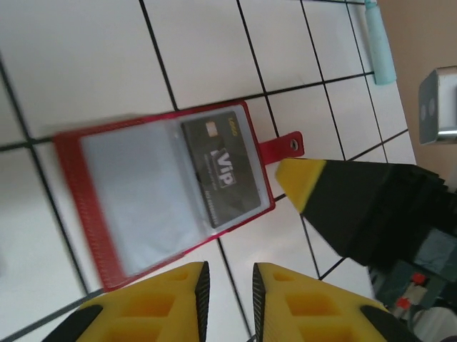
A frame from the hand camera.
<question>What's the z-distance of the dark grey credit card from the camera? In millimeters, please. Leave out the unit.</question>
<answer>226</answer>
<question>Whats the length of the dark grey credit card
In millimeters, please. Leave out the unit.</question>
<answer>84</answer>
